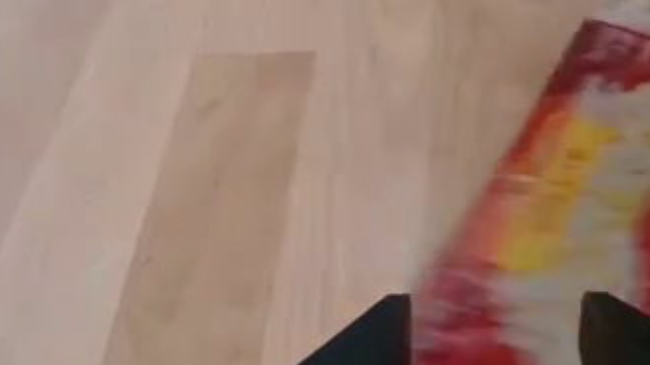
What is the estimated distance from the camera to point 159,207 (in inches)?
9.11

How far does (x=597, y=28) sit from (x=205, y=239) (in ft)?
0.540

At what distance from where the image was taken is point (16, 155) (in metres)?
0.259

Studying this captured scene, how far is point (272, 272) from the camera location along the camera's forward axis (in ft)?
0.680

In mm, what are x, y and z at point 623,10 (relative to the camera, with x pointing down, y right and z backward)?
(-69, 119, -244)

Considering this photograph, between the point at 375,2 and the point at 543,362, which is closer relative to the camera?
the point at 543,362

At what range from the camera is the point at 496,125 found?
0.225 meters

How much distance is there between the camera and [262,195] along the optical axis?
0.226 metres

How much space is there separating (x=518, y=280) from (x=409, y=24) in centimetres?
13.0

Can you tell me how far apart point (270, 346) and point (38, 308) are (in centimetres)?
7.7

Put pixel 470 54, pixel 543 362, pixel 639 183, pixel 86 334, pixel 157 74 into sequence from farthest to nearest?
1. pixel 157 74
2. pixel 470 54
3. pixel 86 334
4. pixel 639 183
5. pixel 543 362

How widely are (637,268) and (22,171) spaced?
214 mm

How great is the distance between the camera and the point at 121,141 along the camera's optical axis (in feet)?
0.832

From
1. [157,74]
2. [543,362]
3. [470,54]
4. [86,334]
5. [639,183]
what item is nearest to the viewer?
[543,362]

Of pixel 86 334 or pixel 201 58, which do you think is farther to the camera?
pixel 201 58

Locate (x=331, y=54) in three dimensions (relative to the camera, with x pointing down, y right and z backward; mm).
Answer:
(-50, 4, -261)

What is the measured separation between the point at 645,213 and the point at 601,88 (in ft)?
0.179

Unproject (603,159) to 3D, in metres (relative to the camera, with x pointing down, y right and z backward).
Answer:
(-0.008, 0.089, -0.194)

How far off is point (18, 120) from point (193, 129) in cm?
7.0

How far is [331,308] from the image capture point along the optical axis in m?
0.195

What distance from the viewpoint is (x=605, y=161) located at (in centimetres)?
19.3

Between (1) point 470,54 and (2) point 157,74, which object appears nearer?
(1) point 470,54

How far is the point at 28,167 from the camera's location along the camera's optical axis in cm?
25.4
